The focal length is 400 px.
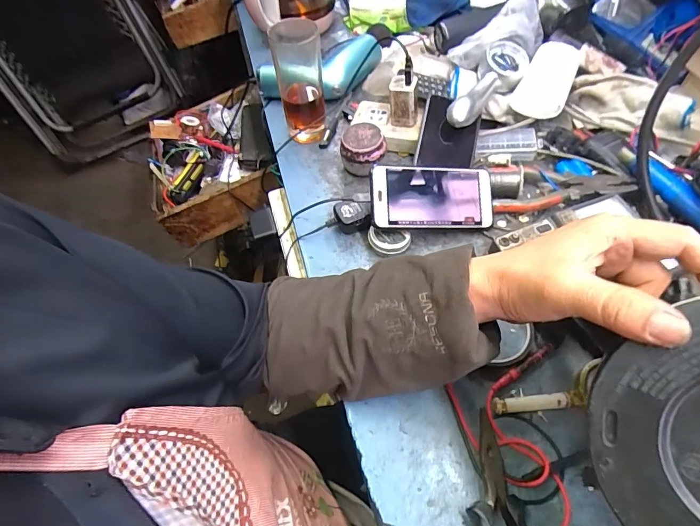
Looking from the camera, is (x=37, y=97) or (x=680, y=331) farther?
(x=37, y=97)

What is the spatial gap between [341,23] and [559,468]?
82.7 centimetres

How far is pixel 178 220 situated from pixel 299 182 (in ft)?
0.95

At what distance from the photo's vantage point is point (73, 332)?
22.0cm

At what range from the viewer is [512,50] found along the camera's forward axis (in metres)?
0.56

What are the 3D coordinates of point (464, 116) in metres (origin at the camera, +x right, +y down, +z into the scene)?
(0.149, -0.191, 0.523)

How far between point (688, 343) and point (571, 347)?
21.7cm

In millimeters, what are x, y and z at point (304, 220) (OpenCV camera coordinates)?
(-60, -56, 532)

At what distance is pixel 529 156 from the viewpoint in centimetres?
55.4

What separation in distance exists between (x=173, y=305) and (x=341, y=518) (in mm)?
287

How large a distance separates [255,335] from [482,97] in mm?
433

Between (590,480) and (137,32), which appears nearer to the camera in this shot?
(590,480)

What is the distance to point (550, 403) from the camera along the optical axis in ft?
1.24

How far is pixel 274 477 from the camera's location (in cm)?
34.4

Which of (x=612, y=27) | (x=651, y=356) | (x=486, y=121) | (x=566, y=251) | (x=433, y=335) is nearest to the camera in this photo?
(x=651, y=356)

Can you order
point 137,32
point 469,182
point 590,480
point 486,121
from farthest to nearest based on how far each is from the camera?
point 137,32 > point 486,121 > point 469,182 > point 590,480

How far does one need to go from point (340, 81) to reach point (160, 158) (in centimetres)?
43.1

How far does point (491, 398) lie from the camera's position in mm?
385

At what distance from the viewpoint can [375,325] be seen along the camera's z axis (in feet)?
1.06

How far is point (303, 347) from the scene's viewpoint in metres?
0.35

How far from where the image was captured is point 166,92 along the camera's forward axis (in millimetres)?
1753

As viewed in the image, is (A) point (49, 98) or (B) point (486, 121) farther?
(A) point (49, 98)

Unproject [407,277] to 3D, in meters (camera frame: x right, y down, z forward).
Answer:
(0.045, 0.011, 0.318)
